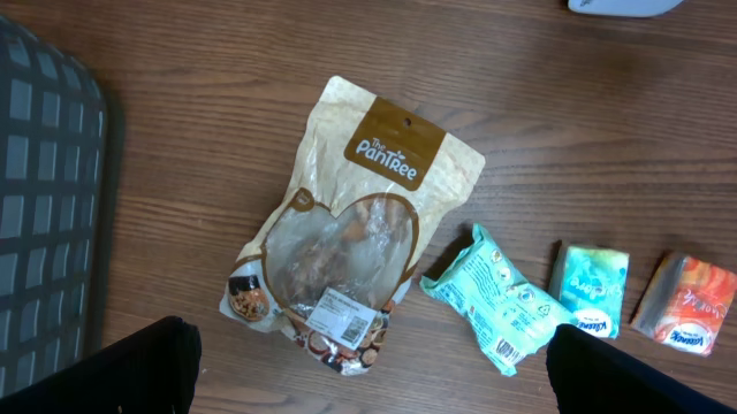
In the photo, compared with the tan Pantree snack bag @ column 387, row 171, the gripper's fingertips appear lower.
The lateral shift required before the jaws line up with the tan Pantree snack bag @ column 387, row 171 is 0.015m to the right.
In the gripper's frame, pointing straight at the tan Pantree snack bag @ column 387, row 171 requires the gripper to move down.
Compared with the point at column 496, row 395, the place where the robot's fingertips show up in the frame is higher.
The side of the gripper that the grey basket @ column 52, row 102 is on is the left.
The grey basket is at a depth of 0.246m.
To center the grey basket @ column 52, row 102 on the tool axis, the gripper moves 0.211m to the left and 0.027m up.
